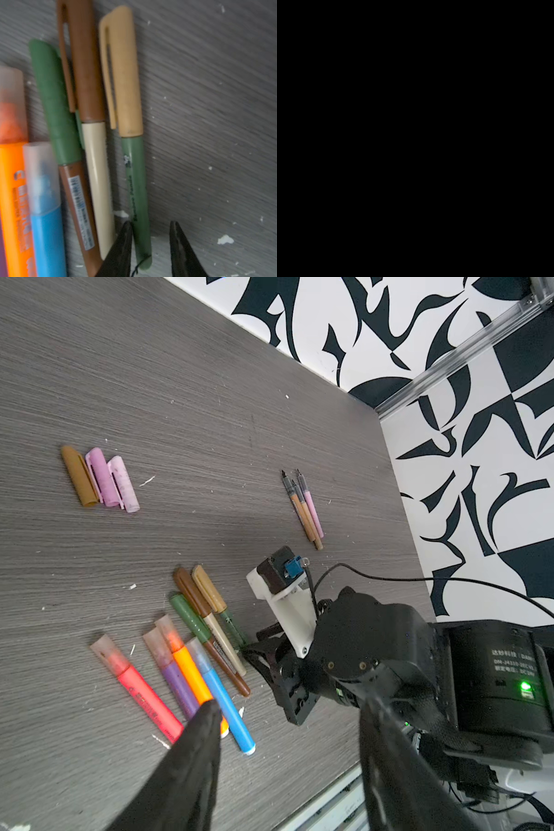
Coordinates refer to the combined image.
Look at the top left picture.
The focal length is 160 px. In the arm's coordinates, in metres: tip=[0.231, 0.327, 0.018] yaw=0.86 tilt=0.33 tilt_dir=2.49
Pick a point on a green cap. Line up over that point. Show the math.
Green cap: pixel (53, 101)
Where the gripper would land: (150, 228)
Error right in the picture ≈ -0.048 m
Error up in the picture ≈ 0.071 m
Picture right, in the arm's axes = (cos(yaw), sin(yaw)) = (cos(0.86), sin(0.86)) = (0.652, 0.758)
Picture up, in the arm's axes = (-sin(yaw), cos(yaw)) = (-0.758, 0.652)
Move = error right × picture right + error up × picture up = -0.048 × (0.652, 0.758) + 0.071 × (-0.758, 0.652) = (-0.085, 0.010) m
Goal = tip + move = (0.231, 0.327) + (-0.085, 0.010) = (0.146, 0.337) m
Length of the move = √((-0.085)² + 0.010²) = 0.086 m
Lined up before the move (within 0.02 m)? 0.086 ≥ 0.02, so no
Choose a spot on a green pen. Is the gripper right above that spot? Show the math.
Green pen: pixel (135, 191)
Where the gripper would land: (150, 228)
Error right in the picture ≈ -0.008 m
Error up in the picture ≈ 0.025 m
Picture right, in the arm's axes = (cos(yaw), sin(yaw)) = (cos(0.86), sin(0.86)) = (0.652, 0.758)
Picture up, in the arm's axes = (-sin(yaw), cos(yaw)) = (-0.758, 0.652)
Move = error right × picture right + error up × picture up = -0.008 × (0.652, 0.758) + 0.025 × (-0.758, 0.652) = (-0.024, 0.010) m
Goal = tip + move = (0.231, 0.327) + (-0.024, 0.010) = (0.207, 0.337) m
Length of the move = √((-0.024)² + 0.010²) = 0.026 m
Lined up (within 0.02 m)? 0.026 ≥ 0.02, so no
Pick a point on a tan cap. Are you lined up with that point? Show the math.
Tan cap: pixel (123, 71)
Where the gripper would land: (150, 228)
Error right in the picture ≈ -0.013 m
Error up in the picture ≈ 0.084 m
Picture right, in the arm's axes = (cos(yaw), sin(yaw)) = (cos(0.86), sin(0.86)) = (0.652, 0.758)
Picture up, in the arm's axes = (-sin(yaw), cos(yaw)) = (-0.758, 0.652)
Move = error right × picture right + error up × picture up = -0.013 × (0.652, 0.758) + 0.084 × (-0.758, 0.652) = (-0.072, 0.045) m
Goal = tip + move = (0.231, 0.327) + (-0.072, 0.045) = (0.159, 0.372) m
Length of the move = √((-0.072)² + 0.045²) = 0.085 m
Lined up (within 0.02 m)? 0.085 ≥ 0.02, so no
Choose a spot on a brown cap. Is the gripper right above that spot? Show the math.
Brown cap: pixel (84, 60)
Where the gripper would land: (150, 228)
Error right in the picture ≈ -0.031 m
Error up in the picture ≈ 0.088 m
Picture right, in the arm's axes = (cos(yaw), sin(yaw)) = (cos(0.86), sin(0.86)) = (0.652, 0.758)
Picture up, in the arm's axes = (-sin(yaw), cos(yaw)) = (-0.758, 0.652)
Move = error right × picture right + error up × picture up = -0.031 × (0.652, 0.758) + 0.088 × (-0.758, 0.652) = (-0.087, 0.034) m
Goal = tip + move = (0.231, 0.327) + (-0.087, 0.034) = (0.144, 0.361) m
Length of the move = √((-0.087)² + 0.034²) = 0.093 m
Lined up (within 0.02 m)? 0.093 ≥ 0.02, so no
